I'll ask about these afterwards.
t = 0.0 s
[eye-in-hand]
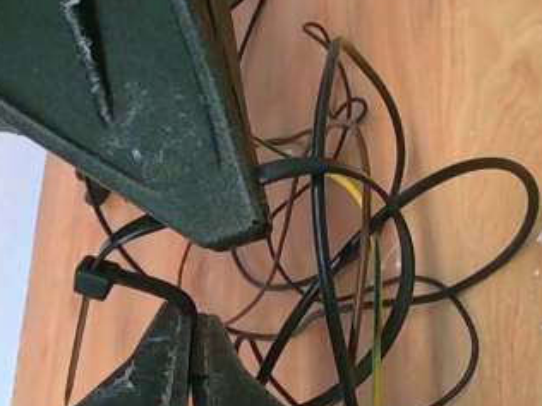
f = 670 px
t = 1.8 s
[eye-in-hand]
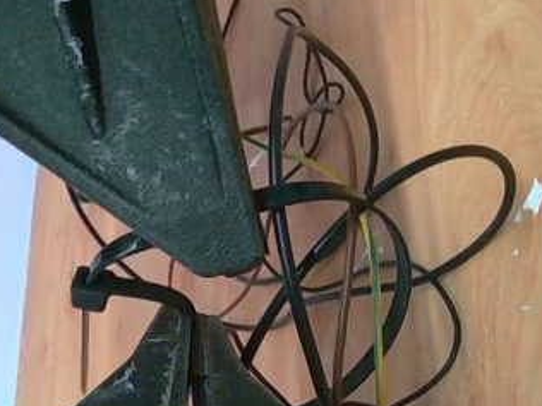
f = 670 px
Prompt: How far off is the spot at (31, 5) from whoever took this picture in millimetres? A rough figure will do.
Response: 122 mm

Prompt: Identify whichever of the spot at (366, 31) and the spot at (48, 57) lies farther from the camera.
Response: the spot at (366, 31)

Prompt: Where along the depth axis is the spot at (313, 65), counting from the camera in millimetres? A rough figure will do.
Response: 281 mm

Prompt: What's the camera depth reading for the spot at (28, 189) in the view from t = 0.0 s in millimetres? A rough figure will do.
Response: 700 mm

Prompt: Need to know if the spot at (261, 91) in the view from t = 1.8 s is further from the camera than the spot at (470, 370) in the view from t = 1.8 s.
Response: yes

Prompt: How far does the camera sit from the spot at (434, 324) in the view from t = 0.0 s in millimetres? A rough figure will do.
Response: 207 mm

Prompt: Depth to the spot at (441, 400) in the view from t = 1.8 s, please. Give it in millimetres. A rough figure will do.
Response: 190 mm

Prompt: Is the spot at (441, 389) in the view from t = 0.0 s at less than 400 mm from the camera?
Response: yes

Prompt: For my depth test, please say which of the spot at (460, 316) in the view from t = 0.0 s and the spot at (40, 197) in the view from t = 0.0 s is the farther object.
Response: the spot at (40, 197) in the view from t = 0.0 s

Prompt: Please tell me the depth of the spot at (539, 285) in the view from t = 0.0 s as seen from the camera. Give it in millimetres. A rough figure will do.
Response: 183 mm

